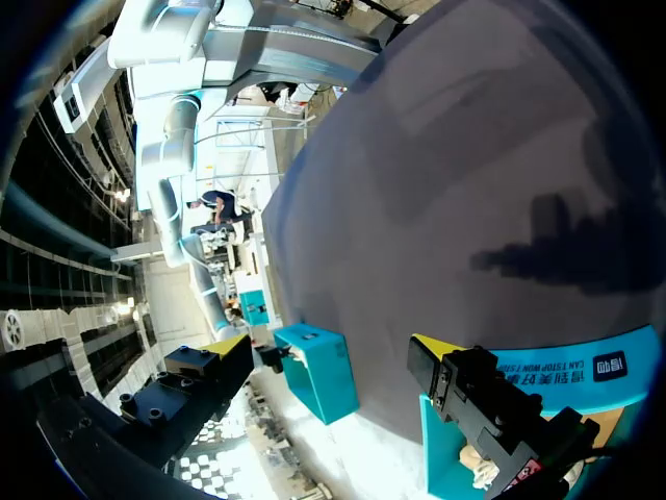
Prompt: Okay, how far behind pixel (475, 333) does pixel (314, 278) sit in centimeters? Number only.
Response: 47.0

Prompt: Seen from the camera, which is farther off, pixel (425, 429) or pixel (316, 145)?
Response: pixel (316, 145)

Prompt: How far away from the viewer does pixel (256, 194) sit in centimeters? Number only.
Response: 366.6

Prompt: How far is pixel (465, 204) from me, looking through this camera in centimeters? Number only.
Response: 28.9

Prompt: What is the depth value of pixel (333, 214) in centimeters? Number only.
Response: 60.7

